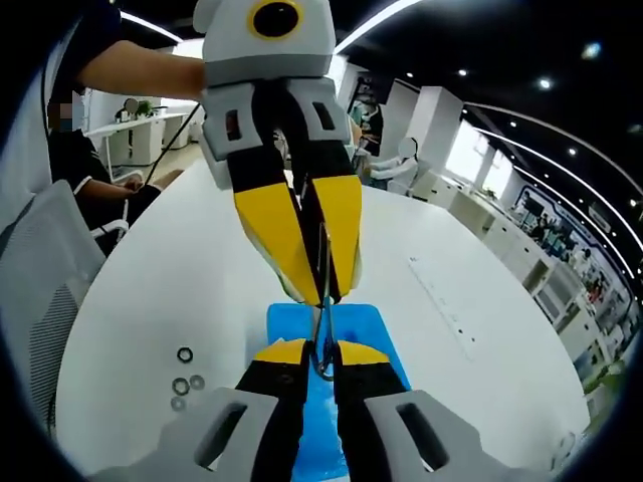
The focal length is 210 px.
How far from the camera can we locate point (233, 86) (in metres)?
0.089

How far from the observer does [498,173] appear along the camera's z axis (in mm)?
3967

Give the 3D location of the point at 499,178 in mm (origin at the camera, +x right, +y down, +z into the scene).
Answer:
(4661, -1789, 3956)

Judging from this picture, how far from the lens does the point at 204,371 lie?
160 mm

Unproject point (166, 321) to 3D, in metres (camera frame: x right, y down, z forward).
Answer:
(-0.181, 0.088, 0.184)

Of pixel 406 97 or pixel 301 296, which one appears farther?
pixel 406 97

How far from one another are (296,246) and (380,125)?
2096 mm

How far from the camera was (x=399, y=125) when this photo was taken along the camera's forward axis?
3.909 metres

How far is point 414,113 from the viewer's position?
3.600 m

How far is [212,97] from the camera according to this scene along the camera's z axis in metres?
0.085

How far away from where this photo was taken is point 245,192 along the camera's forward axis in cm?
7.4

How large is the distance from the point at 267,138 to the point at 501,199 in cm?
608.2

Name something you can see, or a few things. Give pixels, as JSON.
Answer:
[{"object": "tweezers", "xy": [324, 327]}]

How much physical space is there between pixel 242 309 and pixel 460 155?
17.921 feet

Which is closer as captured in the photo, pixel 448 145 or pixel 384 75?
pixel 384 75

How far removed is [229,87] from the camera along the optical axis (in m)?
0.088

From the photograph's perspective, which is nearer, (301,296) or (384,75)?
(301,296)

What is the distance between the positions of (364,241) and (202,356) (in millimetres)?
378
